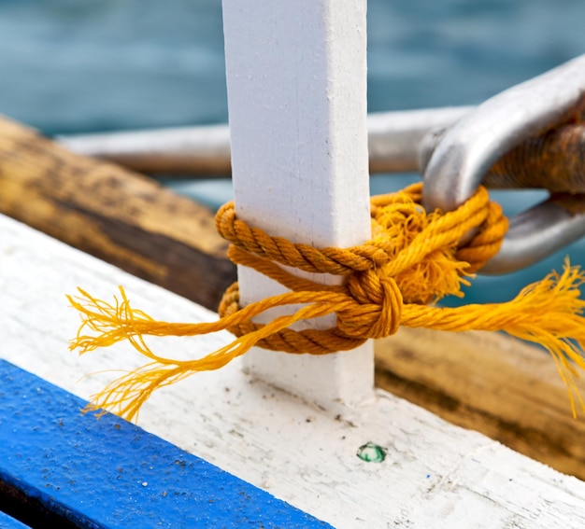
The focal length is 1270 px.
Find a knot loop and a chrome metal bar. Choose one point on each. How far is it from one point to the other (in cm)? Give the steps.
Knot loop: pixel (371, 306), depth ≈ 43.9 cm
Chrome metal bar: pixel (215, 143), depth ≈ 77.1 cm
Gap in the image plane ≈ 11.5 cm
Depth gap = 77.1 − 43.9 = 33.2 cm
Total distance = √(gap in the image plane² + depth gap²) = √(11.5² + 33.2²) = 35.1 cm
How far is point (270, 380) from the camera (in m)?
0.478
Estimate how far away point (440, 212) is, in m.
0.475
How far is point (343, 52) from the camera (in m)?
0.417
